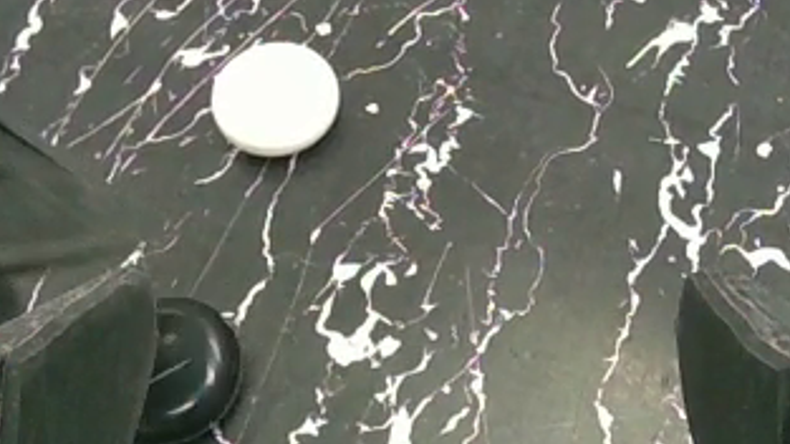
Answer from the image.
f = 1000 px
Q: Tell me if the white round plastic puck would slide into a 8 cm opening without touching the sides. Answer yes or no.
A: yes
